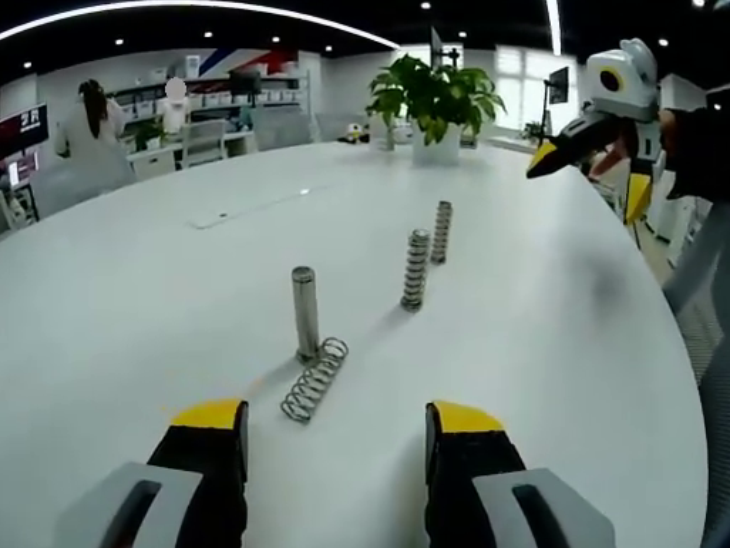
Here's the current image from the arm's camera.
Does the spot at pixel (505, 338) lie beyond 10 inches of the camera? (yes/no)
no
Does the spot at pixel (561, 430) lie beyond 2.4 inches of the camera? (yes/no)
yes
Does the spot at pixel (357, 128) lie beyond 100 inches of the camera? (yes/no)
no
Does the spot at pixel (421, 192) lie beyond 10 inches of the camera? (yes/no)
yes
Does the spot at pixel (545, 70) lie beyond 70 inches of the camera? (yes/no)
yes
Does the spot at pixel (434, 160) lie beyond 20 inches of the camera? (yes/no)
yes
